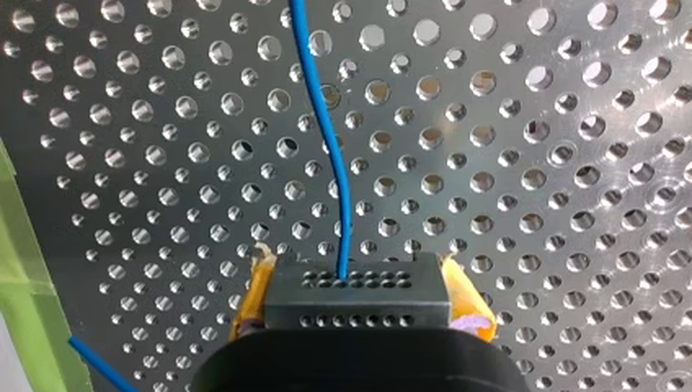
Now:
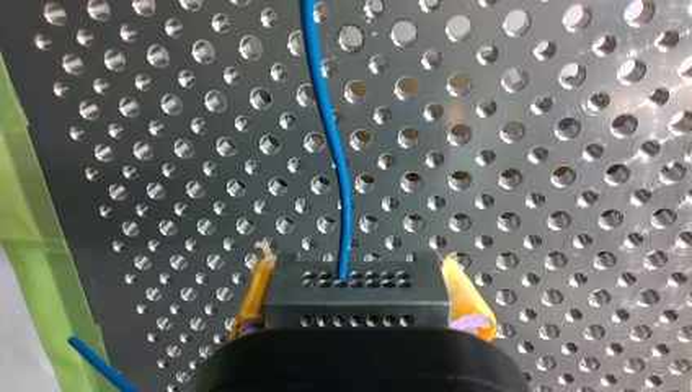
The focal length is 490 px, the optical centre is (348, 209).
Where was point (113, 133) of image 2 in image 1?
[84, 140]
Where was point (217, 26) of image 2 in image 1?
[188, 32]
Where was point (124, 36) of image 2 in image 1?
[94, 43]
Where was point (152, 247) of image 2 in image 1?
[126, 256]
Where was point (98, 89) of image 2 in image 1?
[69, 95]
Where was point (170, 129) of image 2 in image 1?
[142, 136]
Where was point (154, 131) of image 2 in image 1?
[125, 138]
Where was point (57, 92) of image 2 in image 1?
[27, 99]
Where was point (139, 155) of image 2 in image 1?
[111, 163]
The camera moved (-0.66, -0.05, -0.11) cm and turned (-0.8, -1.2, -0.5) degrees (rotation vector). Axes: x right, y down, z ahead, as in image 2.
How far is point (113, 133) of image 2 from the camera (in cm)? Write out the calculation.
In image 1: (84, 140)
Lens distortion: small
With the camera's turn undone = (84, 140) rotated by (0.8, 1.2, 0.5) degrees = (97, 132)
Shift in x = 97 - 113 = -16 px
Pixels from centre = 97 - 348 = -251 px
Depth = (focal length × move right - pixels from centre × move ahead) / shift = (490 × (-0.66) - (-251) × (-0.11)) / (-16) = (-323.4 - 27.61) / (-16) = -351.01 / (-16) = 21.9 cm
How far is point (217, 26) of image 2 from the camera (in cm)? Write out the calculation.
In image 1: (188, 32)
Lens distortion: small
With the camera's turn undone = (188, 32) rotated by (0.8, 1.2, 0.5) degrees = (200, 24)
Shift in x = 200 - 217 = -17 px
Pixels from centre = 200 - 348 = -148 px
Depth = (focal length × move right - pixels from centre × move ahead) / shift = (490 × (-0.66) - (-148) × (-0.11)) / (-17) = (-323.4 - 16.28) / (-17) = -339.68 / (-17) = 20.0 cm
